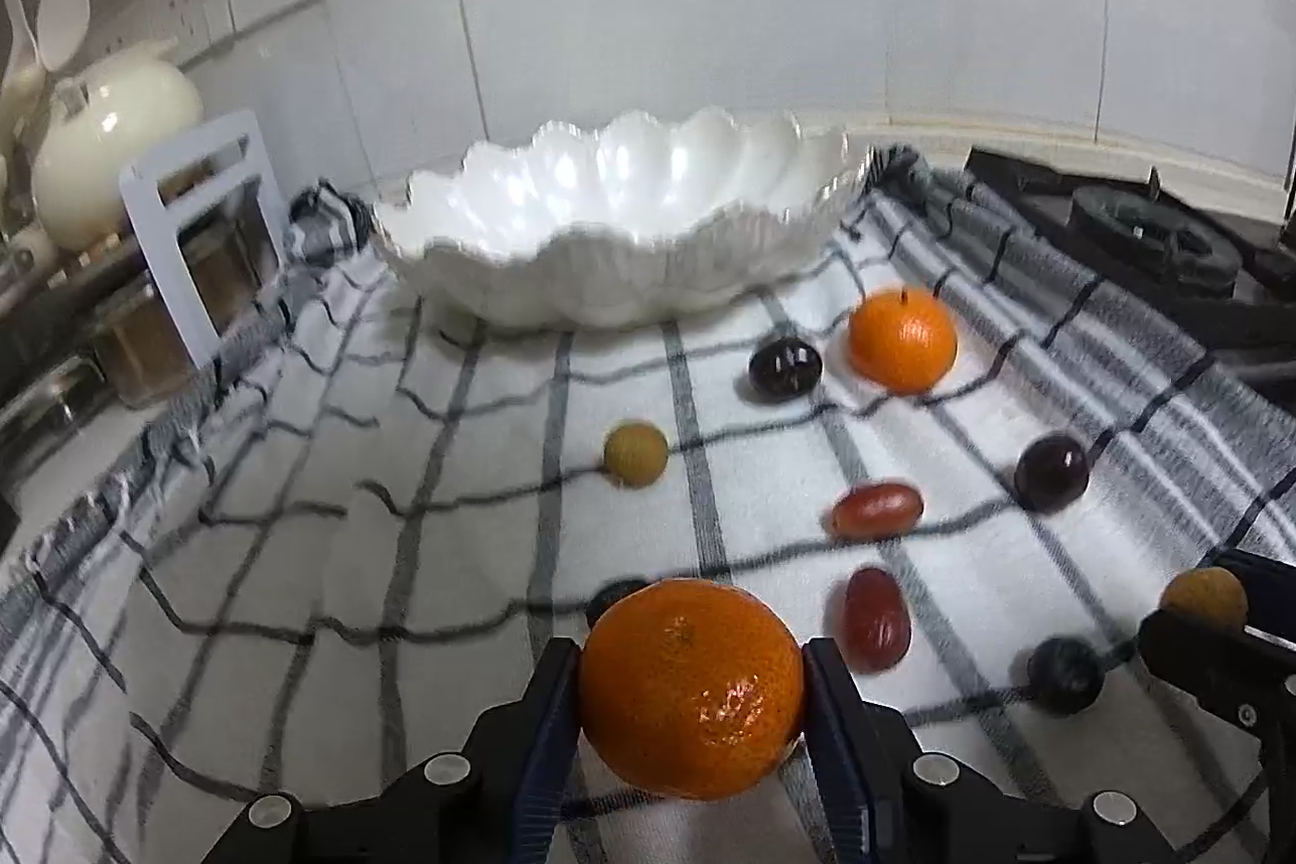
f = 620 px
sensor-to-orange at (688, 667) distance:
102 millimetres
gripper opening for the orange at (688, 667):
40 millimetres
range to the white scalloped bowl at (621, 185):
411 millimetres
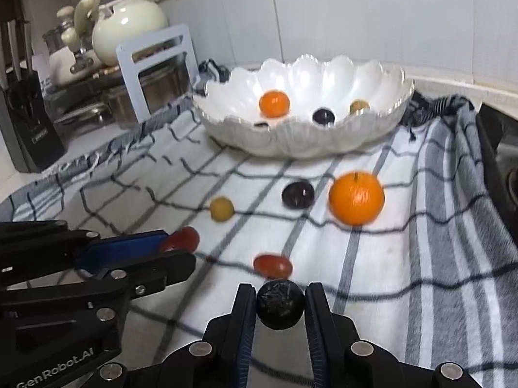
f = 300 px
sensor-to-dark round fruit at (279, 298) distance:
117 millimetres
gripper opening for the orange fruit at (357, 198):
45 millimetres
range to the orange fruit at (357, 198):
226 millimetres
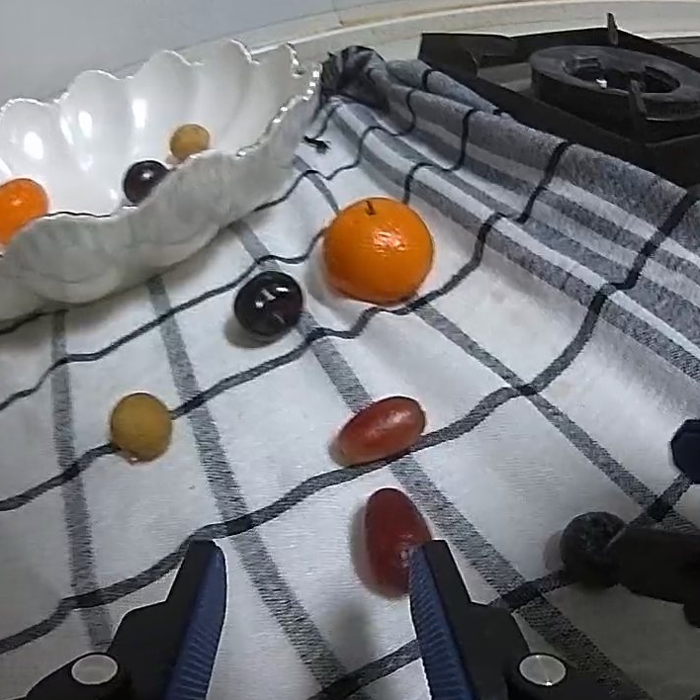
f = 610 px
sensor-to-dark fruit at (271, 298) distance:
231 millimetres
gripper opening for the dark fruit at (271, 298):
28 millimetres
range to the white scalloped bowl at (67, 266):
228 millimetres
